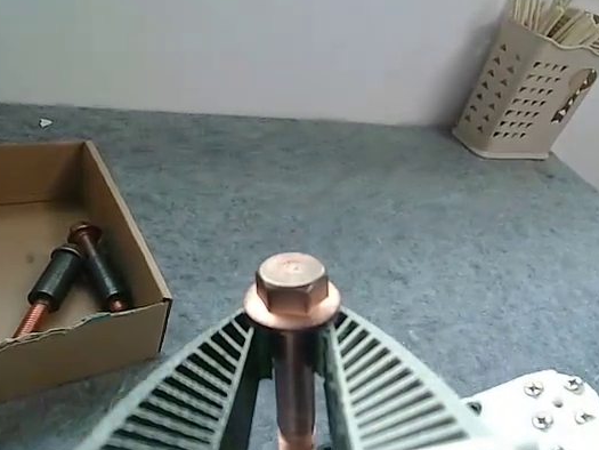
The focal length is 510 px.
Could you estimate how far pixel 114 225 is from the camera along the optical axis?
0.323 meters

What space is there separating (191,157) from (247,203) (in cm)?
7.5

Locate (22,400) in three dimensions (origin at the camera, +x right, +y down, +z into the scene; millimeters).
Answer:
(-139, 88, 262)

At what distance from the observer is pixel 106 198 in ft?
1.083

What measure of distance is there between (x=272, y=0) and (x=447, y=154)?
273 millimetres

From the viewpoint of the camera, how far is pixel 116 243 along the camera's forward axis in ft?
1.066

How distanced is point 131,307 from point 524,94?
515 millimetres

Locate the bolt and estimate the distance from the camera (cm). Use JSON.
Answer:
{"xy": [294, 372], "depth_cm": 11.3}

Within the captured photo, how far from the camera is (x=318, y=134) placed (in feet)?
1.866

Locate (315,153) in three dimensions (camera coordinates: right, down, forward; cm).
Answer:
(1.7, -7.4, 53.7)

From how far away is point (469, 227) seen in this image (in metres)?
0.506

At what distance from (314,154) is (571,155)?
0.486 m

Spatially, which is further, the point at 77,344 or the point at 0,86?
the point at 0,86

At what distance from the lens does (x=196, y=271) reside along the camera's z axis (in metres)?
0.362

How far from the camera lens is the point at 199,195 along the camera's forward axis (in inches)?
16.86

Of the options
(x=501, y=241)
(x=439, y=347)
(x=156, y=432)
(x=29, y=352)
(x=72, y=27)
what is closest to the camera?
(x=156, y=432)

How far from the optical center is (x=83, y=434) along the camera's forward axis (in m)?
0.257

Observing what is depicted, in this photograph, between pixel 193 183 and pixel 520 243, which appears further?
pixel 520 243
